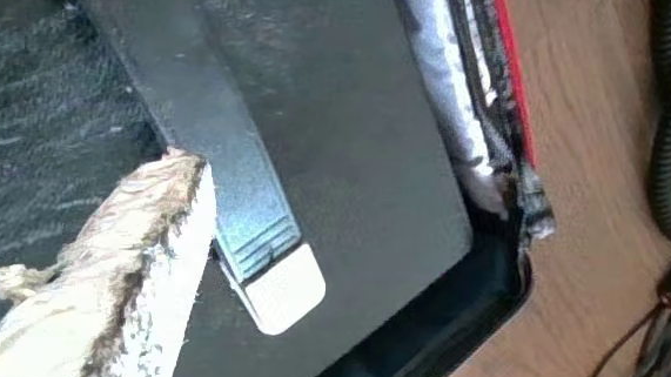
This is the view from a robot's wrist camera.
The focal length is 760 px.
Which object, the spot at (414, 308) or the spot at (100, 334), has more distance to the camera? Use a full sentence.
Between the spot at (414, 308) and the spot at (100, 334), the one lying at greater depth is the spot at (414, 308).

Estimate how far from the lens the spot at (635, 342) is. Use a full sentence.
The spot at (635, 342) sits 0.630 metres from the camera.

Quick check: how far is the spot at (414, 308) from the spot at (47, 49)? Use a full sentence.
Measured in 3D, the distance from the spot at (414, 308) to the spot at (47, 49) is 0.164 metres.

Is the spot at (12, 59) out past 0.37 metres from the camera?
No

